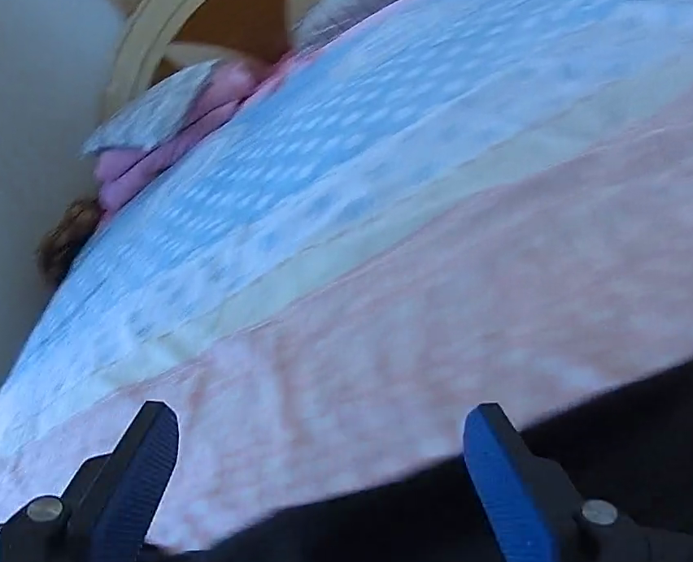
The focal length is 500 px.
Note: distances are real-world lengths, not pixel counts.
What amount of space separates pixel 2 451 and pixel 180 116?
3.229 ft

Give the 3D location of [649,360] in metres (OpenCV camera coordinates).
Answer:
(0.125, 0.033, 0.178)

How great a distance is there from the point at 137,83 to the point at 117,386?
60.26 inches

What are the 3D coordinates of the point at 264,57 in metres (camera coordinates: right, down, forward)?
(-0.281, -0.790, 1.622)

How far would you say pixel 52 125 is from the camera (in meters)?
1.734

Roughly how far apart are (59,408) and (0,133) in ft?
5.963

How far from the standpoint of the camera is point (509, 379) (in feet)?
0.724

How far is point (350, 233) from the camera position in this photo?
1.396 ft

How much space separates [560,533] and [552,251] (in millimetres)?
218

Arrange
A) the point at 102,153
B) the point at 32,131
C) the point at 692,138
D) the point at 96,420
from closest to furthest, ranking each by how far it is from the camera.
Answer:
the point at 692,138, the point at 96,420, the point at 102,153, the point at 32,131

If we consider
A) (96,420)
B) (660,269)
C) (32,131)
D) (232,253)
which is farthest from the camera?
(32,131)

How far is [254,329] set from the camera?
0.402 metres

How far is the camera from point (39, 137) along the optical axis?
1756mm

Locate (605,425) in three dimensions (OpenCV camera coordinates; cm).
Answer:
(9.9, 5.5, 16.7)

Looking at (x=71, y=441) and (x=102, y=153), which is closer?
(x=71, y=441)

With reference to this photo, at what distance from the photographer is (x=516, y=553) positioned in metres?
0.076

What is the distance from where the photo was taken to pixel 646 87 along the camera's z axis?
31.2 cm

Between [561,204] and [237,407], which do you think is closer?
[561,204]

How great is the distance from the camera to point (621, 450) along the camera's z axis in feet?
0.513

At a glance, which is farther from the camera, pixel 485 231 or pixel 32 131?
pixel 32 131

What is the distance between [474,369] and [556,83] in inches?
12.00

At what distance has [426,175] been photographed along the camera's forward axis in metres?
0.420

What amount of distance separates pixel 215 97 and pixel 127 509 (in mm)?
1420
